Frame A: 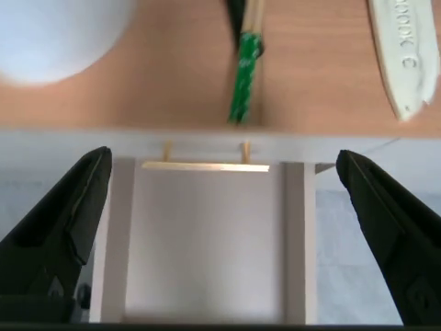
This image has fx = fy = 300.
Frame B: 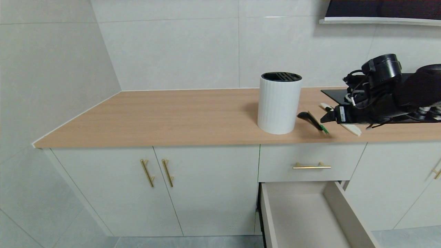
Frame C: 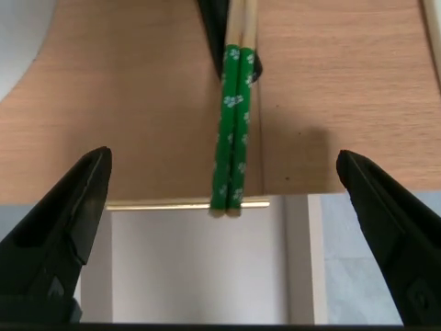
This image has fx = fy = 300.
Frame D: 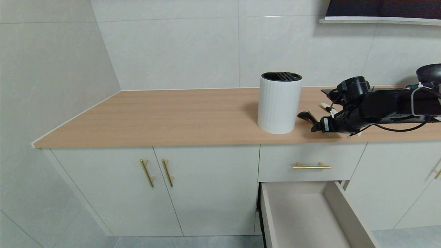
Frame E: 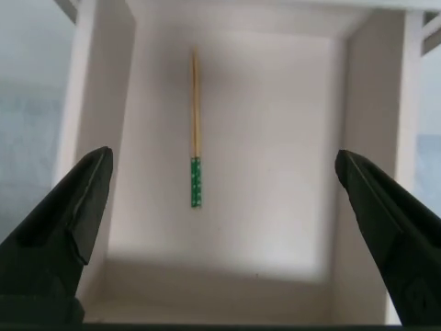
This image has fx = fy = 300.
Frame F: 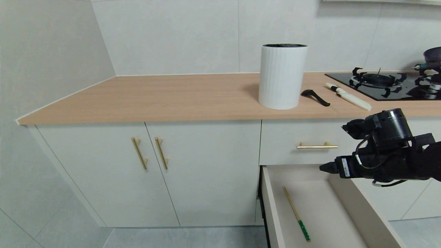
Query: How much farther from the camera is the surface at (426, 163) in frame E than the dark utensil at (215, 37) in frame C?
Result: 66.3 centimetres
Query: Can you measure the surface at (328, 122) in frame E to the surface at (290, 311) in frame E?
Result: roughly 28.0 centimetres
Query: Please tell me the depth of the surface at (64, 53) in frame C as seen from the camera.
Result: roughly 16.1 centimetres
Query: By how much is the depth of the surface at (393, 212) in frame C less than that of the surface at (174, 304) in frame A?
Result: 52.5 centimetres
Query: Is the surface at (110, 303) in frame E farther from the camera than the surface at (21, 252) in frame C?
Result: yes
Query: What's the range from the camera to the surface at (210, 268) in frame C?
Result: roughly 57.1 centimetres
